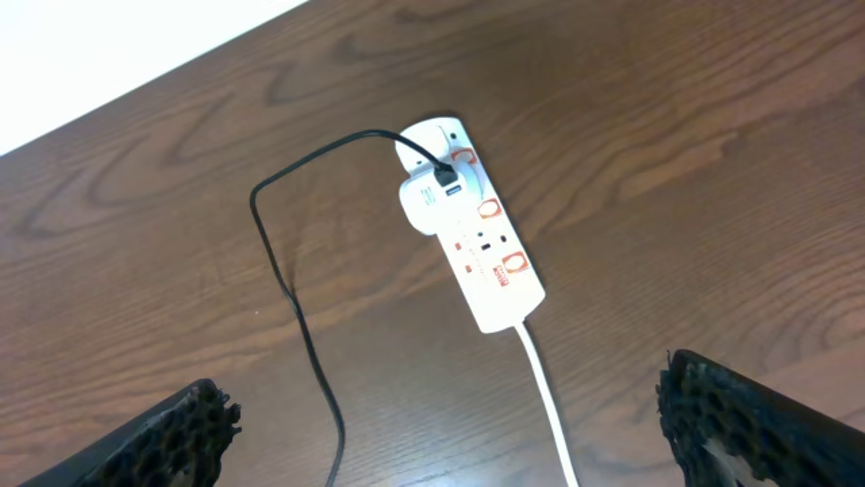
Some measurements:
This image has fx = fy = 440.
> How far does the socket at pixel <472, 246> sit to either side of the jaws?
The off-center distance of the socket at pixel <472, 246> from the gripper centerline is 1.5 in right.
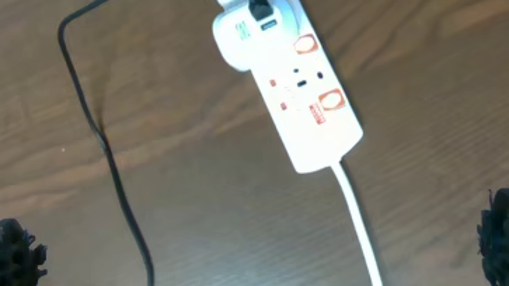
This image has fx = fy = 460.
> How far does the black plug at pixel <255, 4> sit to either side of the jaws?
The off-center distance of the black plug at pixel <255, 4> from the gripper centerline is 0.4 in right.
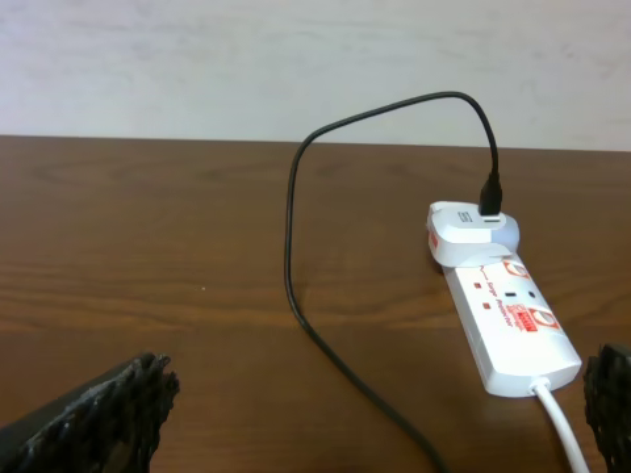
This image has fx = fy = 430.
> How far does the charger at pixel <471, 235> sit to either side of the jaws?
The off-center distance of the charger at pixel <471, 235> from the gripper centerline is 3.1 in right.
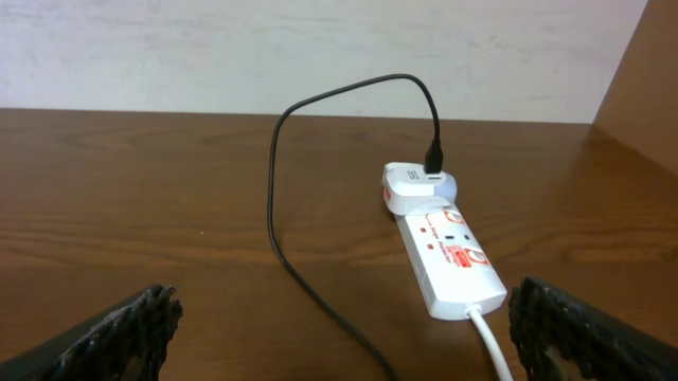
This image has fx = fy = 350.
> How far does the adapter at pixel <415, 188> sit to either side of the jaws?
The off-center distance of the adapter at pixel <415, 188> from the gripper centerline is 3.0 in right.
